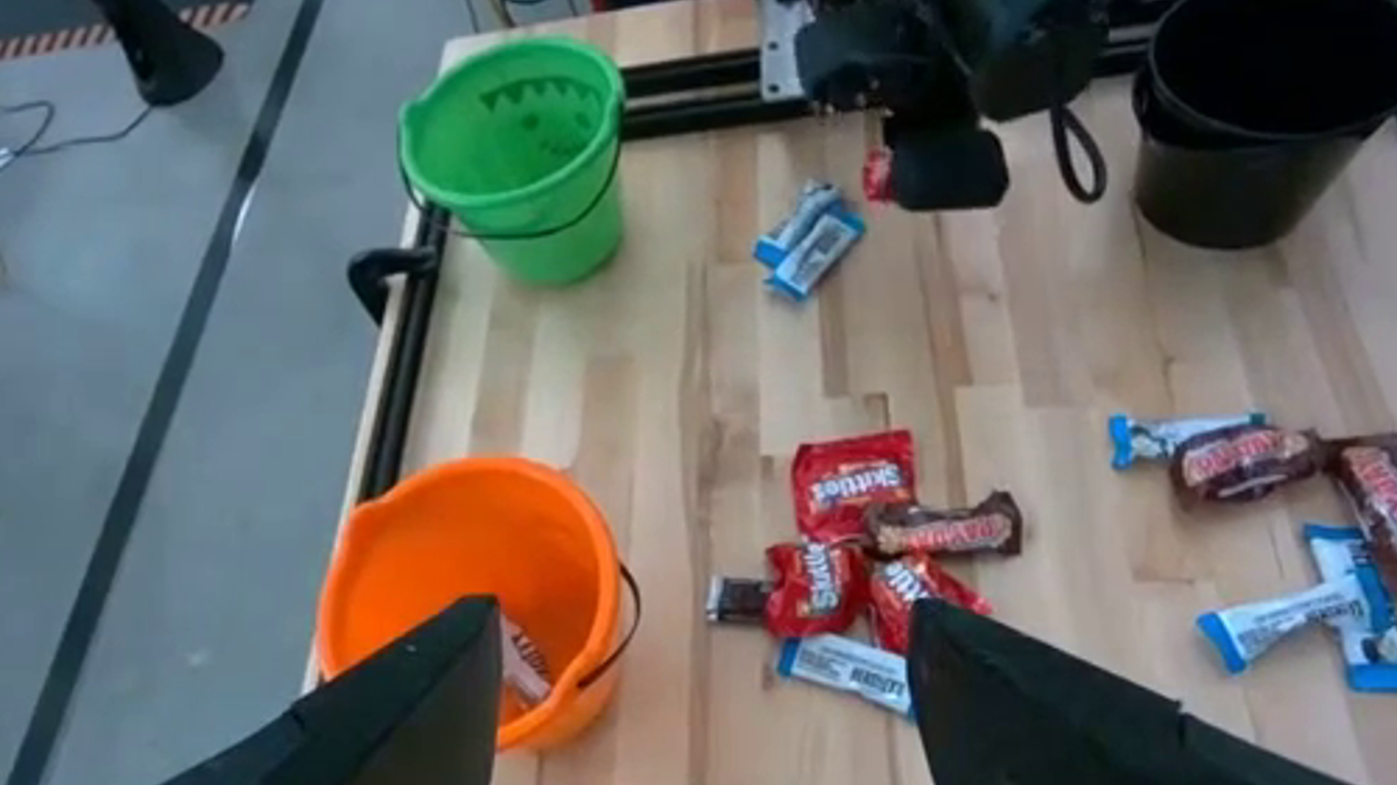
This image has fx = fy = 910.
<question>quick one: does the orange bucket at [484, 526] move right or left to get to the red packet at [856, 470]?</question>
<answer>right</answer>
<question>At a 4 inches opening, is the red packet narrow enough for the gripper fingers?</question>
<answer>yes</answer>
